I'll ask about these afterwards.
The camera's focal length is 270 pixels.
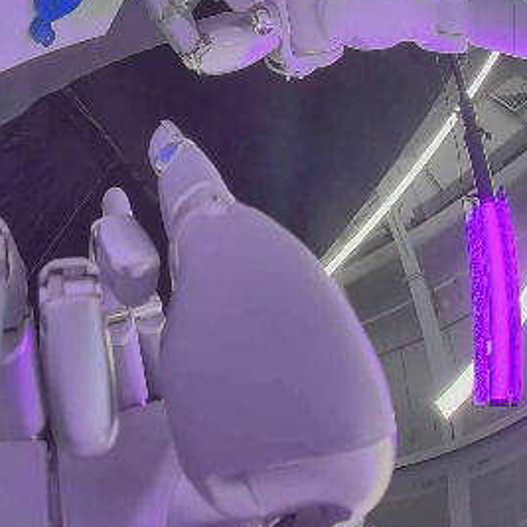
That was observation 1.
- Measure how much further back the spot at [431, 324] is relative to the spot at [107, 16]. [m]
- 1.71 m
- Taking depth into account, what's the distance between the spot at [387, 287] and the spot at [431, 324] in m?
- 0.73 m
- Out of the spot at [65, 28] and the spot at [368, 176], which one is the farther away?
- the spot at [368, 176]
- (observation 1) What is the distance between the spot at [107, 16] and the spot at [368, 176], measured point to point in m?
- 1.05 m
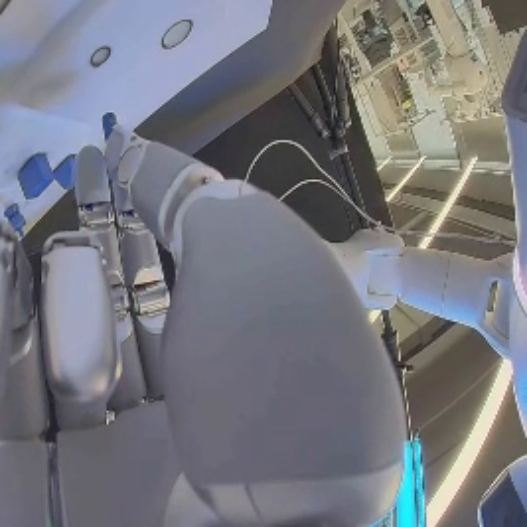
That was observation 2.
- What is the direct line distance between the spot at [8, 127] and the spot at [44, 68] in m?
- 0.04 m
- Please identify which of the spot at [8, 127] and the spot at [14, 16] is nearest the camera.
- the spot at [14, 16]
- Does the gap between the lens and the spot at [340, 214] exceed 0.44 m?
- yes
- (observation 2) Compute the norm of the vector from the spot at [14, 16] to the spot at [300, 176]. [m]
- 0.66 m
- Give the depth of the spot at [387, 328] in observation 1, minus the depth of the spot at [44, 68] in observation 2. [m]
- 2.50 m
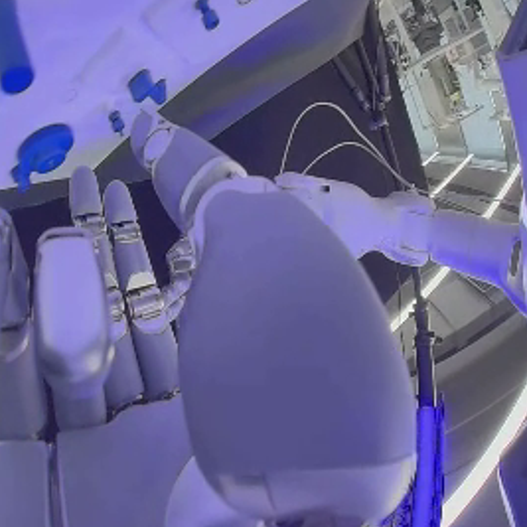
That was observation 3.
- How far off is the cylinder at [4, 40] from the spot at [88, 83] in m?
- 0.13 m
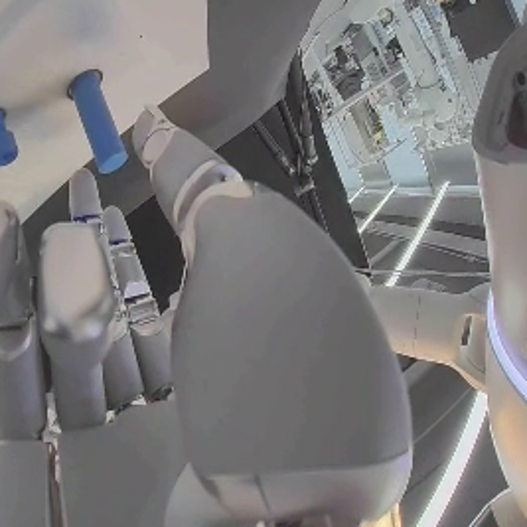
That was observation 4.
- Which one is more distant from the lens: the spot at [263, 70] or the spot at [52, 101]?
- the spot at [263, 70]
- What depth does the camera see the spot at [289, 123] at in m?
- 0.69 m
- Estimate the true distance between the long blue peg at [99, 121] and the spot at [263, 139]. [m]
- 0.59 m
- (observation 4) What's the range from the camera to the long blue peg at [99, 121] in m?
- 0.10 m
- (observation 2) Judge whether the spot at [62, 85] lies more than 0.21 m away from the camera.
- no
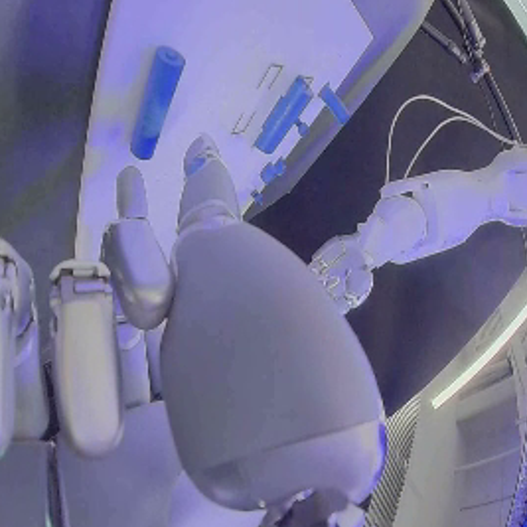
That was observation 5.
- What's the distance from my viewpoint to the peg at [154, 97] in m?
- 0.10 m
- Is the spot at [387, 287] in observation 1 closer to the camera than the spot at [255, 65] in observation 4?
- no
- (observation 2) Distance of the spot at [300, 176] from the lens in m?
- 0.68 m
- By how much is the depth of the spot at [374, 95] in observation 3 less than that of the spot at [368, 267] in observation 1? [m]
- 2.21 m
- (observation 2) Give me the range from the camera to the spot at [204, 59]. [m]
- 0.20 m
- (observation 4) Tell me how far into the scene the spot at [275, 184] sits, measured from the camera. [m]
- 0.68 m
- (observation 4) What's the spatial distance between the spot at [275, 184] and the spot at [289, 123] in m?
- 0.15 m
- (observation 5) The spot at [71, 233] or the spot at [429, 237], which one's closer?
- the spot at [71, 233]
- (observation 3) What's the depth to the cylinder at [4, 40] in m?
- 0.06 m
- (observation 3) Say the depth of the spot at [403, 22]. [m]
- 2.54 m
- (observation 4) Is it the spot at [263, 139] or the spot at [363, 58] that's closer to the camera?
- the spot at [263, 139]
